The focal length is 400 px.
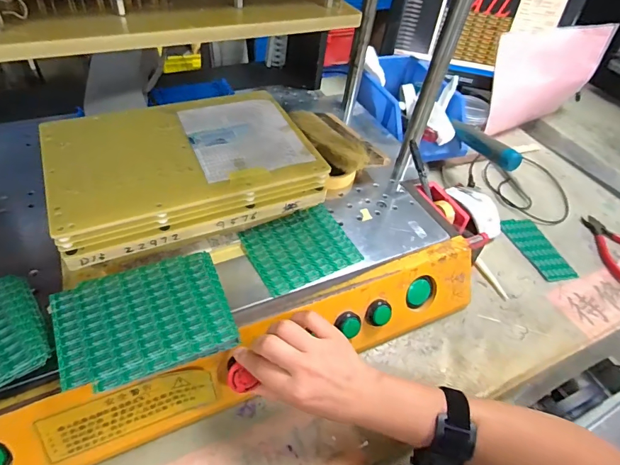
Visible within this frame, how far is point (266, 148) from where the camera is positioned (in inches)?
18.42

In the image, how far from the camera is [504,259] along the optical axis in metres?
0.61

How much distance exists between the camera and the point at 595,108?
105.2 centimetres

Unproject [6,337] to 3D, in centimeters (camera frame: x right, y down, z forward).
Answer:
(-25.8, 8.8, 32.2)

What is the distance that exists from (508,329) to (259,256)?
352 mm

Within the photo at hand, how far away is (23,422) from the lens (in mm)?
331

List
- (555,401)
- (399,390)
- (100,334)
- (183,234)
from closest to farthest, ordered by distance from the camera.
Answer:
(100,334) → (399,390) → (183,234) → (555,401)

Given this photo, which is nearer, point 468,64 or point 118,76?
point 118,76

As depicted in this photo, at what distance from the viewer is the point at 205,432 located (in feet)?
1.35

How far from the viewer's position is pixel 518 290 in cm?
59.4

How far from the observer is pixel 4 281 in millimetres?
361

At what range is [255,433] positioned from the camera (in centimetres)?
41.7

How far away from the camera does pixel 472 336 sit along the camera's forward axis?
0.53m

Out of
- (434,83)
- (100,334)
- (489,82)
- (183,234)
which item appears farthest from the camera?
(489,82)

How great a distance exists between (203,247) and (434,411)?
297 mm

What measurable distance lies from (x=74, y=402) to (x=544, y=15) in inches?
39.03

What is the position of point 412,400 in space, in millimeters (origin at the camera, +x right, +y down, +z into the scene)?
(94, 156, 373)

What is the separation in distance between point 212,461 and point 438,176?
59.1 cm

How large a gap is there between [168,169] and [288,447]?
32.1 cm

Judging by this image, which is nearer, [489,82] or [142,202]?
[142,202]

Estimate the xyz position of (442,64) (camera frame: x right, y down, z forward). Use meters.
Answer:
(0.170, -0.216, 0.519)

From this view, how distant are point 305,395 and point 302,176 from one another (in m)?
0.23

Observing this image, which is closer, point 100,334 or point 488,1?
point 100,334
